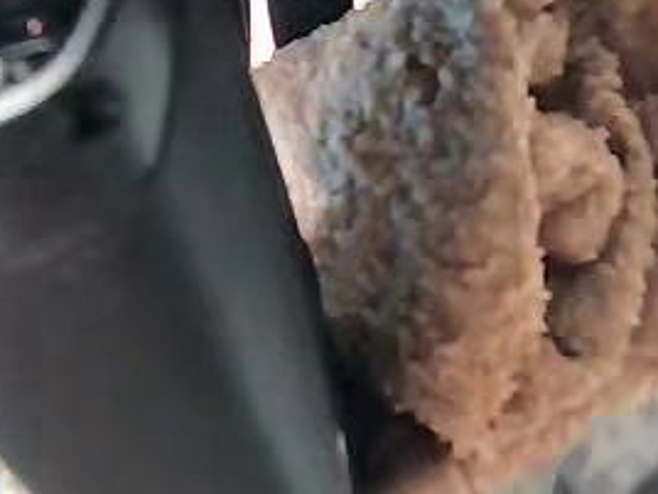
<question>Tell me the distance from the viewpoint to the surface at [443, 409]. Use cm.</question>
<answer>7.3 cm</answer>
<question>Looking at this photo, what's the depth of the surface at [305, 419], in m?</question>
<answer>0.071 m</answer>
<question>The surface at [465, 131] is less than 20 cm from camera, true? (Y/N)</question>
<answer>Y</answer>
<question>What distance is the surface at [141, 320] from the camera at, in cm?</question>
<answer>5.8 cm</answer>
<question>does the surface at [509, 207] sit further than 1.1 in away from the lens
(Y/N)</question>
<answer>Y</answer>
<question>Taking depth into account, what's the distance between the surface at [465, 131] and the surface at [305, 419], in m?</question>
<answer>0.030 m</answer>
